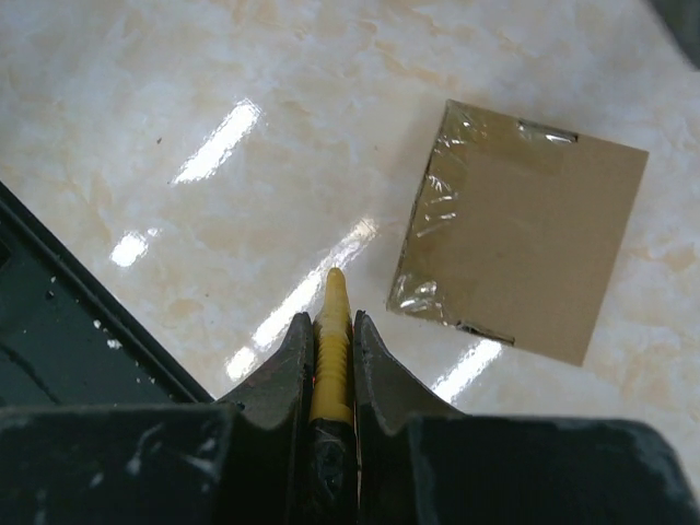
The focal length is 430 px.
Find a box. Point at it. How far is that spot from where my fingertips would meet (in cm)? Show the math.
Where the fingertips would meet: at (339, 324), depth ≈ 14.9 cm
Box: at (523, 205), depth ≈ 21.2 cm
Ahead = object depth - fingertip depth = 21.2 - 14.9 = 6.3 cm
Right of the fingertips ≈ 9.0 cm
Down from the fingertips ≈ -5.0 cm
Total distance = √(ahead² + right² + down²) = √(6.3² + 9.0² + (-5.0)²) = 12.1 cm
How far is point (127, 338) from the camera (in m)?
0.296
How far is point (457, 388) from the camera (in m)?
0.278
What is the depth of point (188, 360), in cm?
29.3
